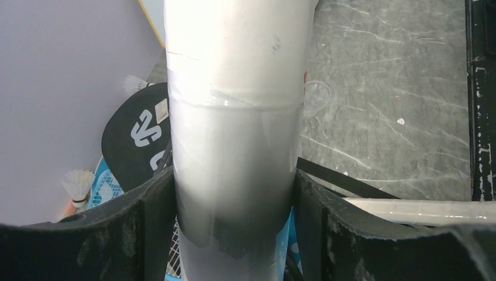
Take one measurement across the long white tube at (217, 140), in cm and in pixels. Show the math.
Real size ≈ 5.6 cm
Endpoints: (172, 140), (298, 140)
Apparent size = 298 - 172 = 126 px
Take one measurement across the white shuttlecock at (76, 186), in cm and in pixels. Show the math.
Real size ≈ 6.3 cm
Endpoints: (61, 181), (88, 191)
Apparent size = √((88 - 61)² + (191 - 181)²) = 29 px
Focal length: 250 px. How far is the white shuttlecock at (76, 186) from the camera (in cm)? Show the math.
Distance from the camera = focal length × real size / apparent size = 250 × 6.3 / 29 = 54.3 cm
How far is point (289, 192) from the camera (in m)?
0.124
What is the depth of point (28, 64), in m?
0.499
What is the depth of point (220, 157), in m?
0.102
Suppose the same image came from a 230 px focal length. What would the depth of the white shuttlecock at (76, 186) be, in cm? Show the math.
Distance from the camera = focal length × real size / apparent size = 230 × 6.3 / 29 = 50.0 cm
